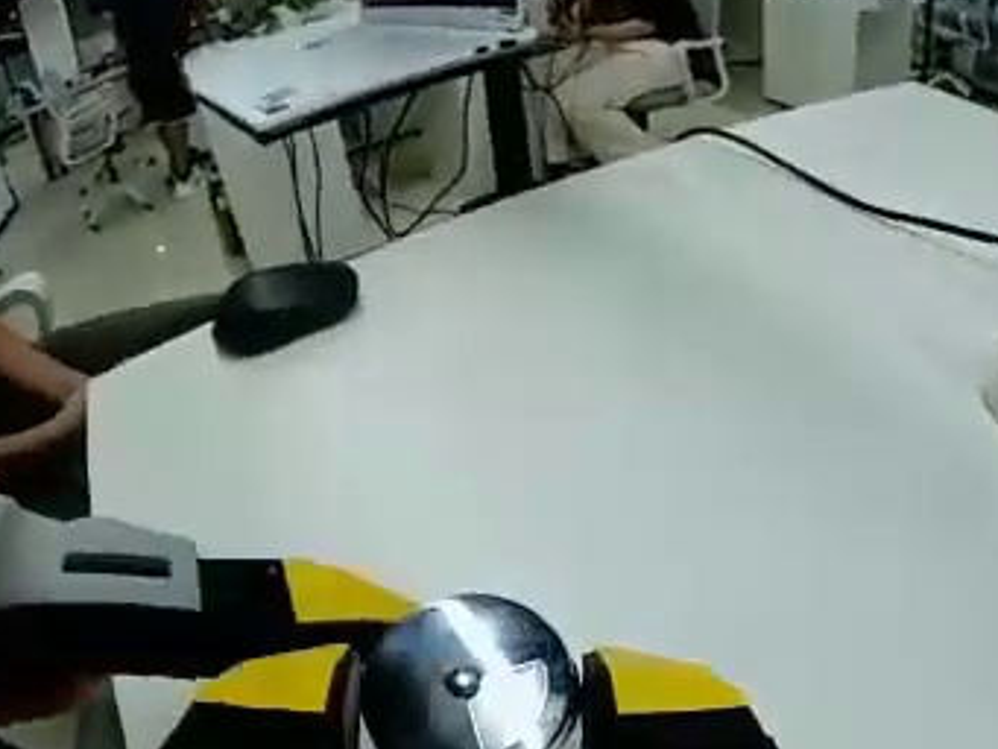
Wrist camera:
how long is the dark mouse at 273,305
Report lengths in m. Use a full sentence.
The actual length of the dark mouse at 273,305 is close to 0.099 meters.
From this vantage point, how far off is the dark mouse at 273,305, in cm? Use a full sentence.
In this image, the depth of the dark mouse at 273,305 is roughly 36.9 centimeters.
